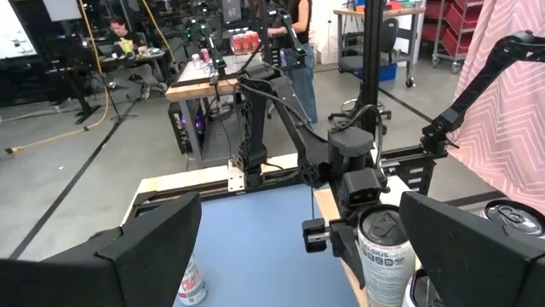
Starting above the can near column 388, row 256, does the gripper need to move right in the image to reach the canned beverage near column 504, row 211? Yes
Would sliding the can near column 388, row 256 rightward in the image start closing the horizontal gap to the canned beverage near column 504, row 211? Yes
